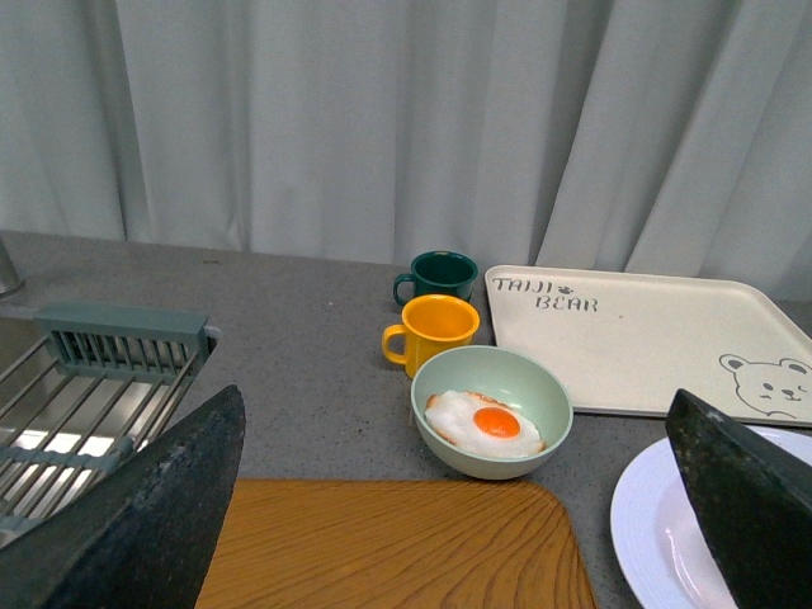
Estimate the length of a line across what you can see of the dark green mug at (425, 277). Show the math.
Real size ≈ 9.4 cm
Edge pixels: (395, 280), (477, 273)
Size in the image = √((477 − 395)² + (280 − 273)²) = 82 px
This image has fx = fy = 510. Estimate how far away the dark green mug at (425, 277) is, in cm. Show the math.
Distance from the camera = focal length × real size / size in the image = 510 × 9.4 / 82 = 58.5 cm
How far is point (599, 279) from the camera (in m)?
0.698
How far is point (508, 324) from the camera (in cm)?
60.5
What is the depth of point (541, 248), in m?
0.690
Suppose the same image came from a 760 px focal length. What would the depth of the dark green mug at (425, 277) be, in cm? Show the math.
Distance from the camera = focal length × real size / size in the image = 760 × 9.4 / 82 = 87.1 cm
